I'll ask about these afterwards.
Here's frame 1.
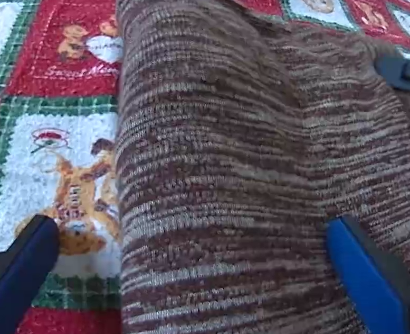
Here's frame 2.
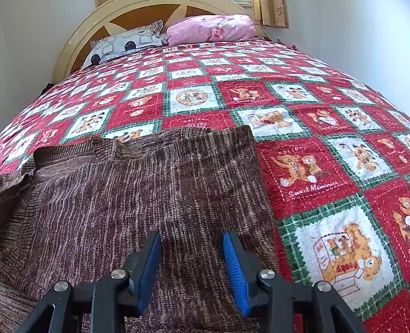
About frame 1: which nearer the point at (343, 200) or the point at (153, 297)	point at (153, 297)
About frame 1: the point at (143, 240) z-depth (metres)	0.090
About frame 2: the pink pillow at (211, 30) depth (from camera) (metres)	0.964
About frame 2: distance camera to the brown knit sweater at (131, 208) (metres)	0.136
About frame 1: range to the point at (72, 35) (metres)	0.164
